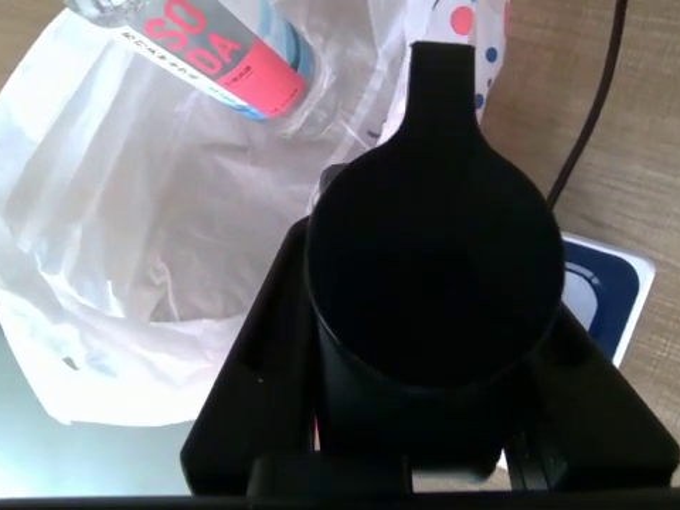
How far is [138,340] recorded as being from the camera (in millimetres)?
269

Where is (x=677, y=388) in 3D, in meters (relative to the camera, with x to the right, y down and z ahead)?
(0.164, 0.065, 0.218)

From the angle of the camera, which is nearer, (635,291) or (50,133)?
(635,291)

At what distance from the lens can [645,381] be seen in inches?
8.82

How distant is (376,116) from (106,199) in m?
0.203

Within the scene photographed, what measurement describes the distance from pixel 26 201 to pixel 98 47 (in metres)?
0.104

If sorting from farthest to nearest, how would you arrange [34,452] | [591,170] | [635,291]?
[34,452] > [591,170] > [635,291]

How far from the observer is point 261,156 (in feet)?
1.034

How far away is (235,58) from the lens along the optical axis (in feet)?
0.700

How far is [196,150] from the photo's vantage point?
0.333m

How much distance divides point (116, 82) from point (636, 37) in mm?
307

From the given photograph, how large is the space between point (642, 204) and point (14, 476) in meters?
1.448

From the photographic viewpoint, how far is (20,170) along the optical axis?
0.923ft

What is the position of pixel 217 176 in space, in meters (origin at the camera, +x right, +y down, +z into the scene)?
(-0.086, -0.056, 0.328)

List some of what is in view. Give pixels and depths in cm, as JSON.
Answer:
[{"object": "scanner", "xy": [605, 289], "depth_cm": 17.8}, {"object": "bottle", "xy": [207, 51], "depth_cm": 20.2}]

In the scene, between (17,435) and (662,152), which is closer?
(662,152)

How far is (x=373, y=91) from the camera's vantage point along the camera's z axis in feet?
0.953

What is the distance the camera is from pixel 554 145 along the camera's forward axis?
0.247 m
